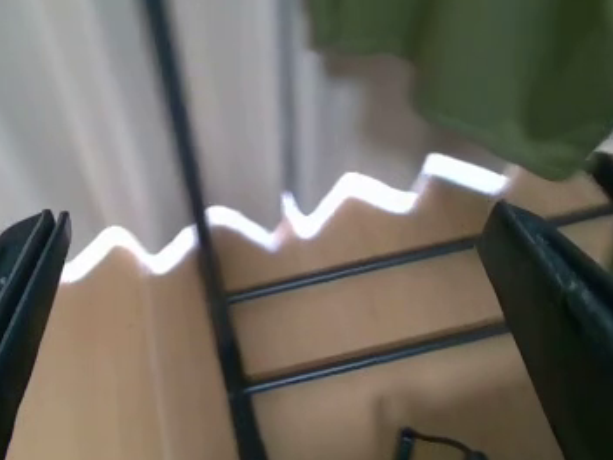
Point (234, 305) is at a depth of 36 inches.
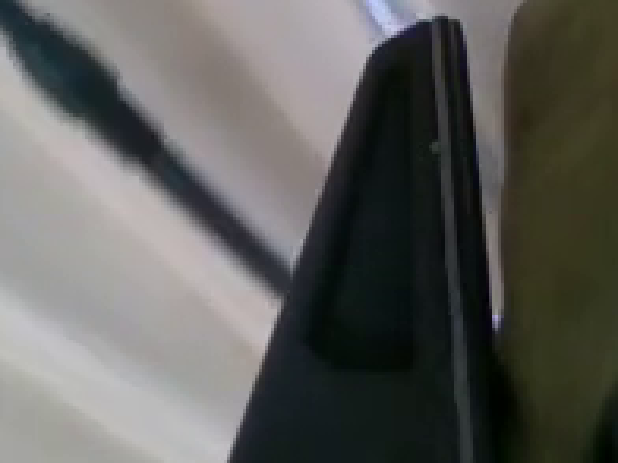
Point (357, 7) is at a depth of 30 inches.
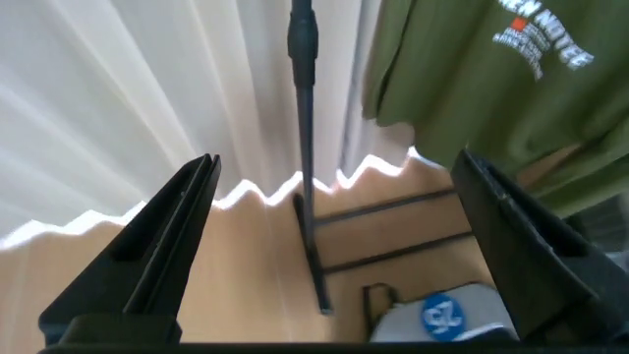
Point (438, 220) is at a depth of 41 inches.
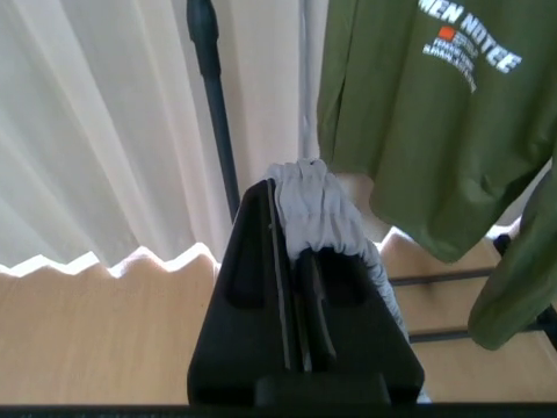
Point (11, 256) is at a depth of 43 inches.
